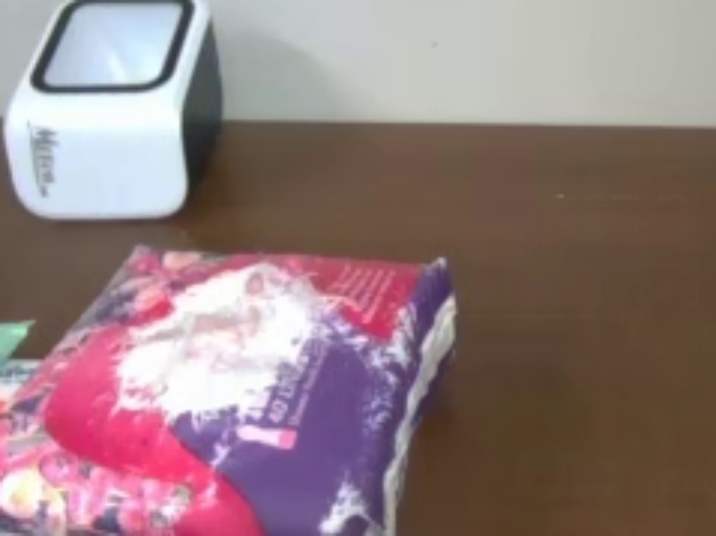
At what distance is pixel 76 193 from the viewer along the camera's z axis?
0.541 meters

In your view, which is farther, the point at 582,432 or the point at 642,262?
the point at 642,262

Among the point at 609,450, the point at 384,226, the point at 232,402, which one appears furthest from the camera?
the point at 384,226

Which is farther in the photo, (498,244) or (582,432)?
(498,244)

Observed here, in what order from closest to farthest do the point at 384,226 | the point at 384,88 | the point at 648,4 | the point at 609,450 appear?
the point at 609,450 < the point at 384,226 < the point at 648,4 < the point at 384,88

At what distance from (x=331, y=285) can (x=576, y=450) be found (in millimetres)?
108

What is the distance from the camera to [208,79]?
0.582m

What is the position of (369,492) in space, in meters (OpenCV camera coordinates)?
(0.005, 0.065, 0.289)

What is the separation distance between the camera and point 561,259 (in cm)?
47.2

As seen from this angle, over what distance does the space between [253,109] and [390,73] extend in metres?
0.095

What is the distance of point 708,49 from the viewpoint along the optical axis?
1.842 ft

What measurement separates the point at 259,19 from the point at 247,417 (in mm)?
377

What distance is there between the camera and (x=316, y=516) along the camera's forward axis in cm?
27.8

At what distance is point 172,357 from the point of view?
0.323 m

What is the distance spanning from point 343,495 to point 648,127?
39.8 cm

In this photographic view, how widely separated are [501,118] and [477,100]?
0.019 metres

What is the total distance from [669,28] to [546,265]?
0.195 metres

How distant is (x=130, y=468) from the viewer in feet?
0.968

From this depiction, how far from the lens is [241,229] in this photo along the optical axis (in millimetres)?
528

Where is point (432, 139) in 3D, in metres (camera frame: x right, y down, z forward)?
(0.049, -0.080, 0.608)

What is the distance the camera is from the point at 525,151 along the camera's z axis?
0.584 meters

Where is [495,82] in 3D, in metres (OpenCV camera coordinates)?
(0.088, -0.117, 0.605)

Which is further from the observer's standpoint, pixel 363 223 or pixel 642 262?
pixel 363 223
